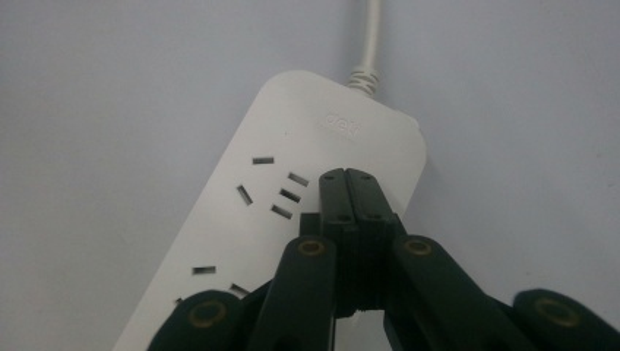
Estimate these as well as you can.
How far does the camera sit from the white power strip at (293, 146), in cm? about 11.6 cm
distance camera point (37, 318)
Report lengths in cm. about 13.1 cm
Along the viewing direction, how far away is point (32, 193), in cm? about 14.1 cm
